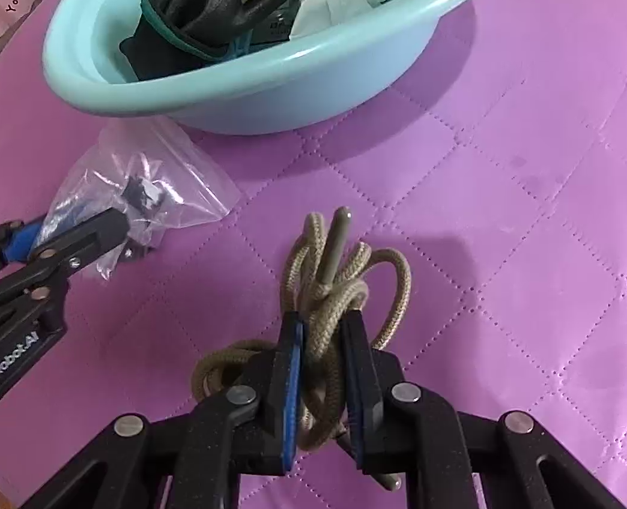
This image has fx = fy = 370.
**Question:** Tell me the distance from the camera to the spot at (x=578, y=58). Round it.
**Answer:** 17 centimeters.

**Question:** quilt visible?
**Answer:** Yes.

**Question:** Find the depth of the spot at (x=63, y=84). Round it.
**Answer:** 13 centimeters.

